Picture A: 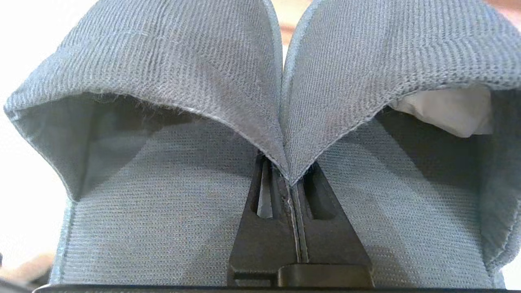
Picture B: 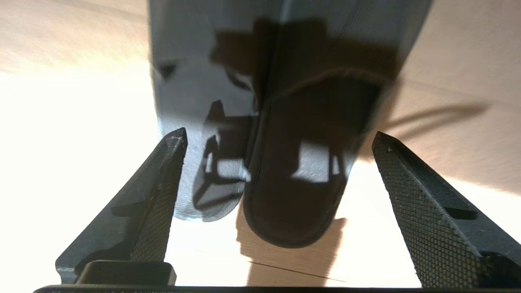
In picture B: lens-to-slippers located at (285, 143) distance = 0.204 m
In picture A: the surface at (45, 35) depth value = 0.535 m
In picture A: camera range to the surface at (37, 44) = 0.536 m
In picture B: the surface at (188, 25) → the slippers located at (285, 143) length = 0.110 m
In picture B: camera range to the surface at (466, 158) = 0.224 m
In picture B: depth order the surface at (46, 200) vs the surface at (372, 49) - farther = The surface at (46, 200)
